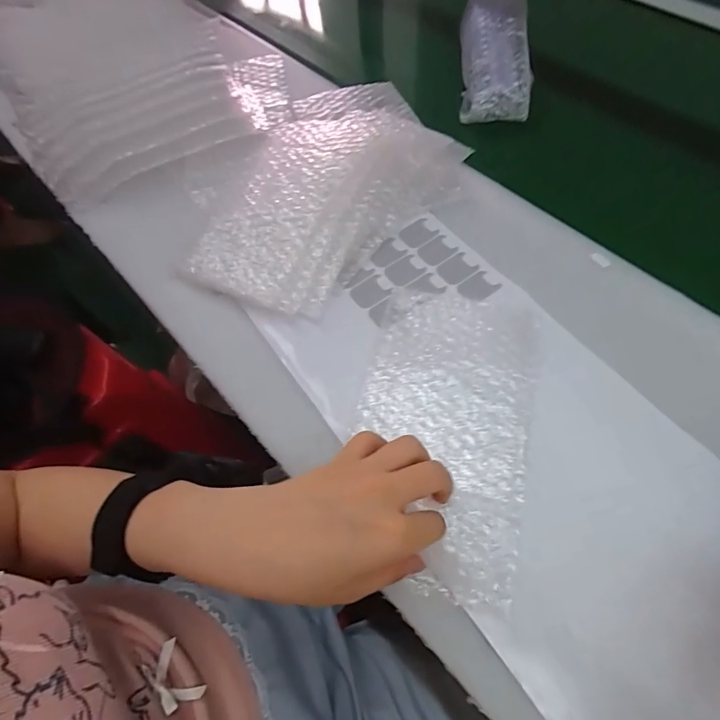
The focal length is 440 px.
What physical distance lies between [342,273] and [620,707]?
336 mm

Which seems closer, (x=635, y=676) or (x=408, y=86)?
(x=635, y=676)

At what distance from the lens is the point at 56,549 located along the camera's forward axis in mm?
269

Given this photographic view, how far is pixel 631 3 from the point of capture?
633mm

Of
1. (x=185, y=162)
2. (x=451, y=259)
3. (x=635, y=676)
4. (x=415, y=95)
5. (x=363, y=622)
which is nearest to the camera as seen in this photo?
(x=635, y=676)

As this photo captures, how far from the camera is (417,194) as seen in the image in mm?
408

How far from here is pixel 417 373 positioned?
12.81 inches

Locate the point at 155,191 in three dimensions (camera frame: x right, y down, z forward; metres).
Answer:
(-0.203, -0.167, 0.437)

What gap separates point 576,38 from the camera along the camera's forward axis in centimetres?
68.0

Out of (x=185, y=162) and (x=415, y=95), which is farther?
(x=415, y=95)

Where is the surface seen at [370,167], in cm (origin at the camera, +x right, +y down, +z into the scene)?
(0.9, -17.0, 38.9)

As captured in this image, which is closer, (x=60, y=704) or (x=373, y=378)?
(x=60, y=704)

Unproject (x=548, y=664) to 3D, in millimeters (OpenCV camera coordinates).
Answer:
(114, 184, 267)

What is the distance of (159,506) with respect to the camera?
0.245m

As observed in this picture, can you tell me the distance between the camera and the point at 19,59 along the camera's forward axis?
18.11 inches

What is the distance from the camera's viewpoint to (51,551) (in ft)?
0.878

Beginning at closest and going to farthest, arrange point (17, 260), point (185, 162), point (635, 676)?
point (635, 676)
point (185, 162)
point (17, 260)

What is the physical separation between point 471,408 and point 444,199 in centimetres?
21.2

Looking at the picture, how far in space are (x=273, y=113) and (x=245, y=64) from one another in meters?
0.116

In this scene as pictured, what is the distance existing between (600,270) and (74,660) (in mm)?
440

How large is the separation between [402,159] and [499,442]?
0.881 ft

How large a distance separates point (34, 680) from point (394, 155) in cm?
42.5

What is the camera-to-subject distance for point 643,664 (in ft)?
0.821
